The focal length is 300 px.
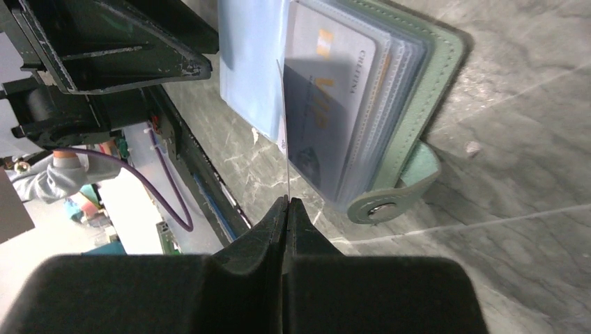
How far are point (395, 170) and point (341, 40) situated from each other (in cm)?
6.0

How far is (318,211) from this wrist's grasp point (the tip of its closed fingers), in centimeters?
5.9

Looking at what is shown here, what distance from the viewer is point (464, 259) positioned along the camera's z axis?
12.8 centimetres

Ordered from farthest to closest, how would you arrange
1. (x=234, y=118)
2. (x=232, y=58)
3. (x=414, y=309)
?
(x=234, y=118)
(x=232, y=58)
(x=414, y=309)

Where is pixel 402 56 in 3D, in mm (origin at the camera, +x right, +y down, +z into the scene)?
(35, -38, 104)

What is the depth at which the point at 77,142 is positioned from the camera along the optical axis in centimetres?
38.2

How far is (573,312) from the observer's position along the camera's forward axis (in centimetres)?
10.2

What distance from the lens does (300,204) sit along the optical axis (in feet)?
0.433

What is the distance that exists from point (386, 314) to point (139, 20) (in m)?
0.197

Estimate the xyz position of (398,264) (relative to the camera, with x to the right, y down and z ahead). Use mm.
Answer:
(11, 11, 33)

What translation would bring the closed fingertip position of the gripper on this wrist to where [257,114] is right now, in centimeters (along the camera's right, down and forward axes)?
(-2.3, -5.2, 4.8)

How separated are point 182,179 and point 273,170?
281 millimetres

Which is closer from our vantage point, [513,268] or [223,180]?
[513,268]

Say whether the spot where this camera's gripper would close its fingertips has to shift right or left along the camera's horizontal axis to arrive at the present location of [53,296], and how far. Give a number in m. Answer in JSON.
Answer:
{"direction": "left", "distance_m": 0.019}

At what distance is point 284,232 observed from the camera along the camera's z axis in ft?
0.323

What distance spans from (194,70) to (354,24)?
0.124 meters

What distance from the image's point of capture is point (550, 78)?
0.085 meters

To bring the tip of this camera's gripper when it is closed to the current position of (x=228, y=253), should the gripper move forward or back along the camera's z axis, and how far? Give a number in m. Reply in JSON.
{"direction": "back", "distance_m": 0.070}

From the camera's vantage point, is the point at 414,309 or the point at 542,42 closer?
the point at 414,309

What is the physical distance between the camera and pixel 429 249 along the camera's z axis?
0.141m

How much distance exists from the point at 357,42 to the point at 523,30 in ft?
0.169

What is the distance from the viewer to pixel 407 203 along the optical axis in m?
0.111

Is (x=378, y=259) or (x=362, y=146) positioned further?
(x=362, y=146)

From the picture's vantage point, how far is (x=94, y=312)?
3.0 cm

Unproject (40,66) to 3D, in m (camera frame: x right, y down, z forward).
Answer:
(-0.151, -0.058, 0.173)

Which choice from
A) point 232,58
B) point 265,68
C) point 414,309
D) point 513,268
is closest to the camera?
point 414,309

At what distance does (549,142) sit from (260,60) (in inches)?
5.53
